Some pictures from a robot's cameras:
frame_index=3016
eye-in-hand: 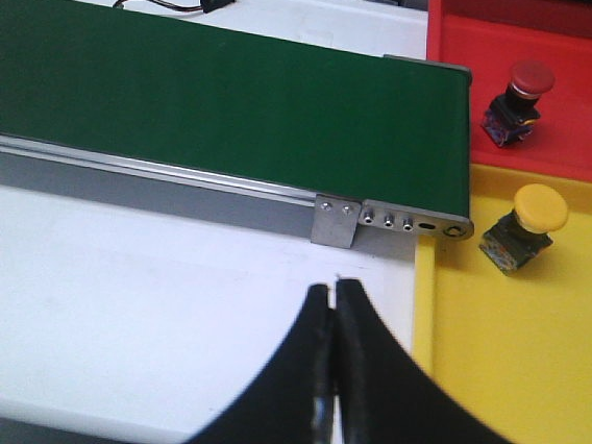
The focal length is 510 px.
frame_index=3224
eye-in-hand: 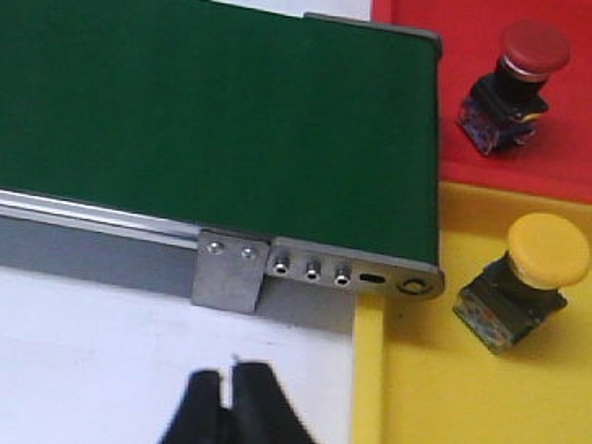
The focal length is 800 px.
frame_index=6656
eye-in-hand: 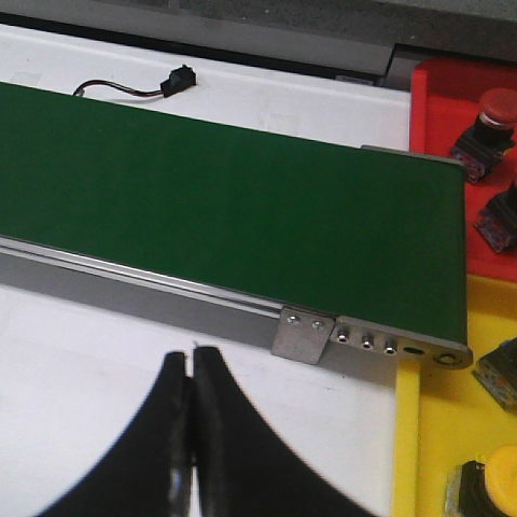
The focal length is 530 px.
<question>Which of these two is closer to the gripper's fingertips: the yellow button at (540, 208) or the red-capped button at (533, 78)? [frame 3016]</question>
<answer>the yellow button</answer>
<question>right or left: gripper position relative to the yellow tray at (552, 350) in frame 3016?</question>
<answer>left</answer>
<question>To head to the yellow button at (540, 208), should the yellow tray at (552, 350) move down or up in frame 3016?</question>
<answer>up</answer>
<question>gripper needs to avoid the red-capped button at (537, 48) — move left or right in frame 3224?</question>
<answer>left</answer>
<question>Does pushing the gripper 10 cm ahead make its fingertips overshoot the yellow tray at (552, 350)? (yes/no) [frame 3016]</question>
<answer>no</answer>
